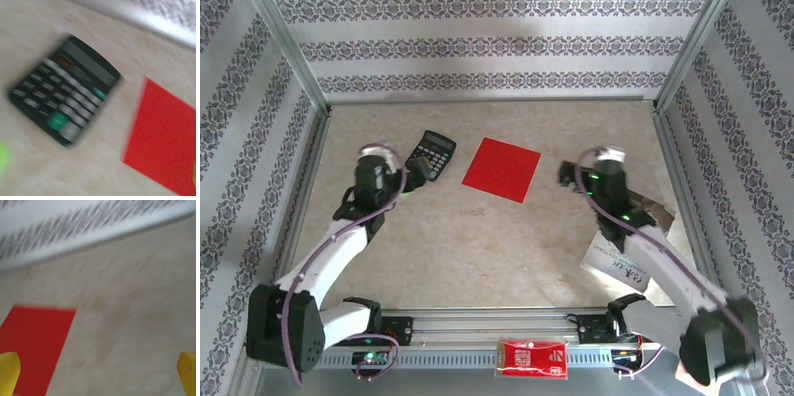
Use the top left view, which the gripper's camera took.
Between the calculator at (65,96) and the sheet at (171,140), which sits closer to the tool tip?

the calculator

